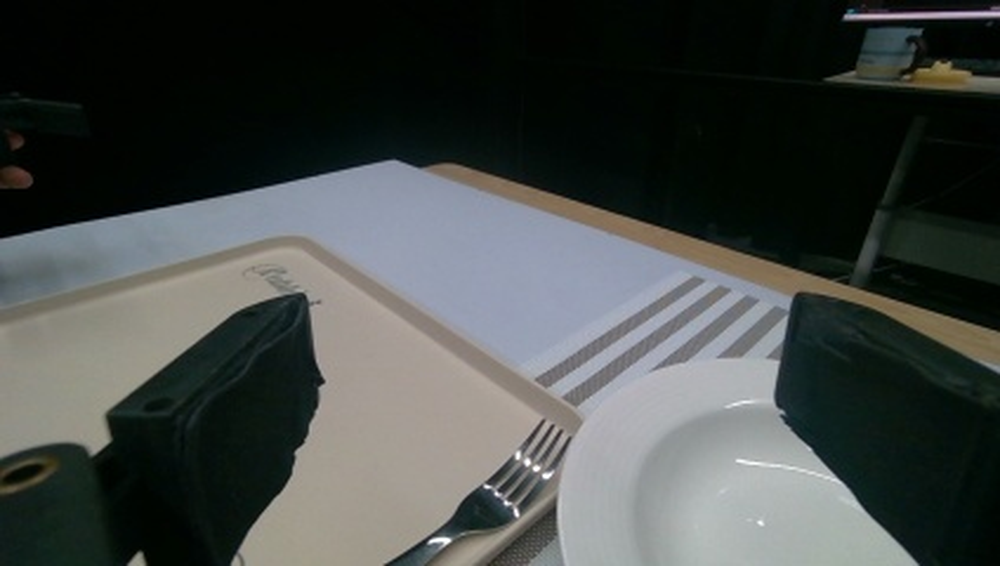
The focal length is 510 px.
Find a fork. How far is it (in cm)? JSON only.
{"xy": [494, 505], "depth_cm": 23.1}
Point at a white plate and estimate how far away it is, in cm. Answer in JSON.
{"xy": [699, 489], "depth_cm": 23.1}
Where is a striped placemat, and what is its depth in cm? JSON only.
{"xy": [692, 319], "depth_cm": 37.9}
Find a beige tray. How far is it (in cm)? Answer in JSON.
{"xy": [428, 413], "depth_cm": 28.6}
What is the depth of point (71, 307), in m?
0.382
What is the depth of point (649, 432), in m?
0.236
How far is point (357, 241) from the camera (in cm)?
50.2
